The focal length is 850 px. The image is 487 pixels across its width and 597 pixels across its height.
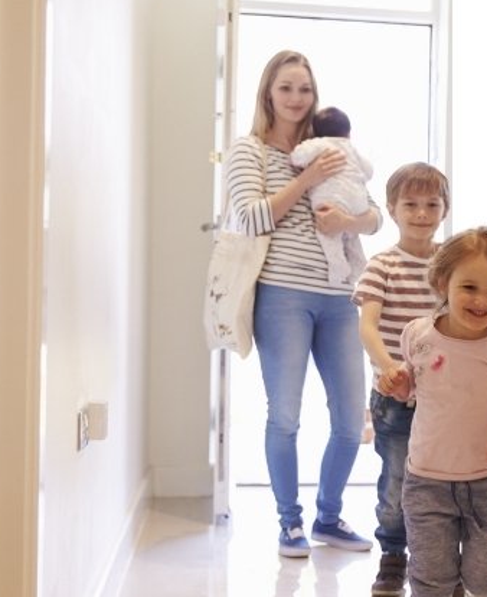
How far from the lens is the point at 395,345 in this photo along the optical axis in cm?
189

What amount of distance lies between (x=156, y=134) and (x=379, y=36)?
1122mm

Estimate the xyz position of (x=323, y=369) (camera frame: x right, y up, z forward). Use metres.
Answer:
(0.23, -0.21, 2.49)

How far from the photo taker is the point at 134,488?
2674mm

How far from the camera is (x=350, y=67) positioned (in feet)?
11.5

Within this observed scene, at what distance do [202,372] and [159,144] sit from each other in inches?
33.5

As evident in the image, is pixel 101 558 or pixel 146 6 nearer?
pixel 101 558

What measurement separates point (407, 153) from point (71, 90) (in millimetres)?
2371

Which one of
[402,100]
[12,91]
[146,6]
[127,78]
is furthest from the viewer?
[402,100]

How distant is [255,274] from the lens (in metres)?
2.44

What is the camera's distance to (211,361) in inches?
122

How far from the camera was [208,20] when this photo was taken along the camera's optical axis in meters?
3.11

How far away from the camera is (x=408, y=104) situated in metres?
3.60

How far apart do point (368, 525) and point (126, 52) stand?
1657 mm

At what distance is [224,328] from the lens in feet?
8.08

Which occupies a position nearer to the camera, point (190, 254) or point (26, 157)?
point (26, 157)

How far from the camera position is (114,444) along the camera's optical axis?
2.15m

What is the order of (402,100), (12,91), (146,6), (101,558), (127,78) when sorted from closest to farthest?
(12,91) → (101,558) → (127,78) → (146,6) → (402,100)

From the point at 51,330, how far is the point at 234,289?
3.80 ft

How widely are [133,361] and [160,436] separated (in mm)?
616

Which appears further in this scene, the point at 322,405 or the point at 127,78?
the point at 322,405

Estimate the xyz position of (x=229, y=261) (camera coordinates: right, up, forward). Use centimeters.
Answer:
(-4, 11, 247)

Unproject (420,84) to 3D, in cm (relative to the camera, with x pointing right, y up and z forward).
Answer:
(76, 92, 362)
